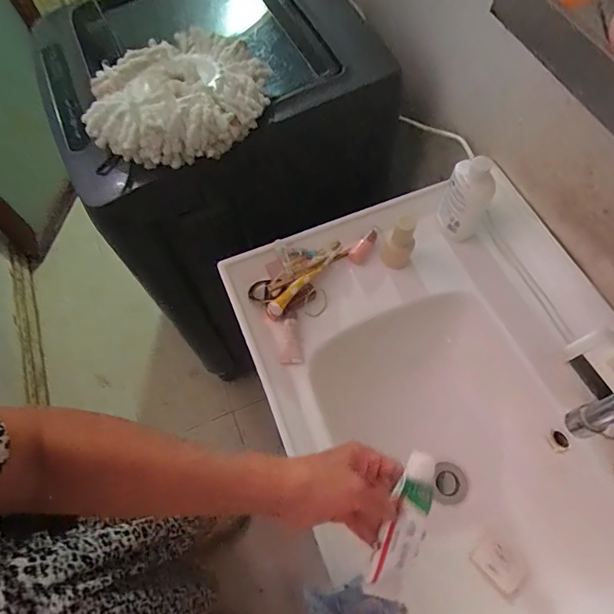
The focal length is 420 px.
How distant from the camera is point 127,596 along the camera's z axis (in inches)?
19.52

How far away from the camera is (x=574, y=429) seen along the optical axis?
0.350m

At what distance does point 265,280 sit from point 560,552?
516 mm

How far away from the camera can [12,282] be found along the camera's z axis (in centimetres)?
136.2

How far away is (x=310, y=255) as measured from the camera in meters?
0.601

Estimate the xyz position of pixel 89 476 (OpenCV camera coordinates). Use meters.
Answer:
(-0.175, 0.137, 0.341)

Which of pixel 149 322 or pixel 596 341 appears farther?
pixel 149 322

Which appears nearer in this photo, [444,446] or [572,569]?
[572,569]

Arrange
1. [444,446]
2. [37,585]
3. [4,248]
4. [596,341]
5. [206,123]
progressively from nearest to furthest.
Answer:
[37,585], [596,341], [206,123], [444,446], [4,248]

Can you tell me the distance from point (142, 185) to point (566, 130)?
57.5 cm

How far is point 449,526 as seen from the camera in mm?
606

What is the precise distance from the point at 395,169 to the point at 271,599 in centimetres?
108.1

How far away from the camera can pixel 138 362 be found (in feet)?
4.755

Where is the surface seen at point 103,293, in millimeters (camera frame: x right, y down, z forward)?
(-676, -44, 1408)

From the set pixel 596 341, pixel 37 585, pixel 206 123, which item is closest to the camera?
pixel 37 585

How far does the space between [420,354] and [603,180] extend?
1.029ft

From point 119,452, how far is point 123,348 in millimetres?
1192

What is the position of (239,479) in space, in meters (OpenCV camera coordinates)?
(-0.056, 0.145, 0.355)

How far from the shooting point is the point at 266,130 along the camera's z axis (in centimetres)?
64.0

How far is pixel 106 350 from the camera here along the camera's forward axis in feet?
4.752

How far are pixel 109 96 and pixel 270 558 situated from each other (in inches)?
43.75

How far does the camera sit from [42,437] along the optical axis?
33.2 cm
